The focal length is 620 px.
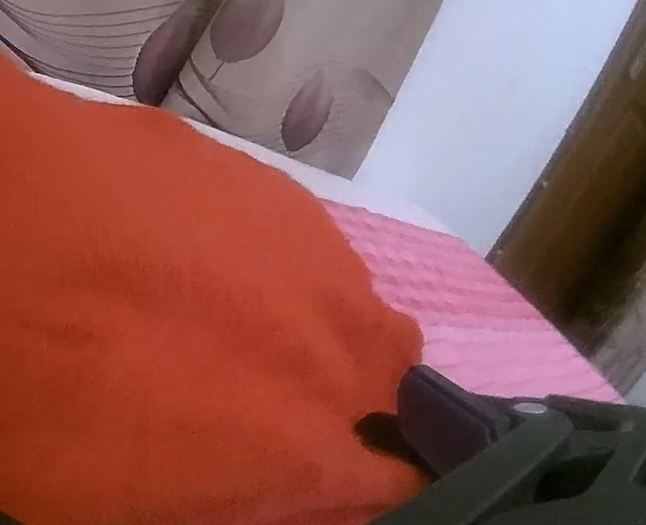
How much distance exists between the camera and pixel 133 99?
46.3cm

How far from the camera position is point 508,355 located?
1.428ft

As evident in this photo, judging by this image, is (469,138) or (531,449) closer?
(531,449)

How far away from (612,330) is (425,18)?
3.358ft

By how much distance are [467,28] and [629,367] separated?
1169mm

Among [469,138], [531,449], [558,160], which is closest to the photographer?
[531,449]

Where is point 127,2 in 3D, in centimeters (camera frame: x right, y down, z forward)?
(-14.1, -19.5, 41.4)

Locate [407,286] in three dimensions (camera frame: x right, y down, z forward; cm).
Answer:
(6.0, 1.7, 43.2)

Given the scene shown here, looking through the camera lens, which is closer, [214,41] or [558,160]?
[214,41]

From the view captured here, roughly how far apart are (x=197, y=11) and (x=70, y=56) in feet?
0.355

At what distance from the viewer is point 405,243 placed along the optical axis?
0.527 metres

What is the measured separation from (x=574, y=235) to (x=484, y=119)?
0.527 metres

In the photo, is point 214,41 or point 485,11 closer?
point 214,41

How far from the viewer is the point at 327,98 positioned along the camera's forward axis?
22.28 inches

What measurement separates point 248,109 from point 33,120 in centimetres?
32.6

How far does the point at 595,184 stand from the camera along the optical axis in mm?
1114

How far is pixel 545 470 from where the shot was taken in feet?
0.287

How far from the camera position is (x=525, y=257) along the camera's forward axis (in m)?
1.071

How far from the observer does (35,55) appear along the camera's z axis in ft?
1.297

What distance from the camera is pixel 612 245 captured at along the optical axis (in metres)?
1.323

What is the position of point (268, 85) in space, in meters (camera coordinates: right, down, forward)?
(-0.043, -0.147, 0.500)

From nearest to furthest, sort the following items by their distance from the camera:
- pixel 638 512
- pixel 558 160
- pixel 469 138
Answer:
pixel 638 512 → pixel 469 138 → pixel 558 160

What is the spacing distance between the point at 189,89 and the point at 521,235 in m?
0.706
